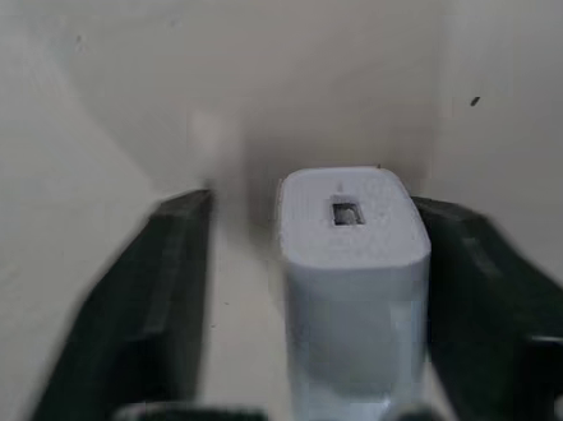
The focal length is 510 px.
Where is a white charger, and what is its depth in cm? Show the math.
Pixel: (351, 274)
Edges: (285, 311), (426, 304)
Size in the image = sqrt((426 - 285)^2 + (311 - 304)^2) = 141 px
Real size: about 2.3 cm
Distance from the camera = focal length * real size / size in the image = 510 * 2.3 / 141 = 8.3 cm
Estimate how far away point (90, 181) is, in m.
0.108
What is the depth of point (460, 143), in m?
0.104
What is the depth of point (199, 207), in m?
0.094
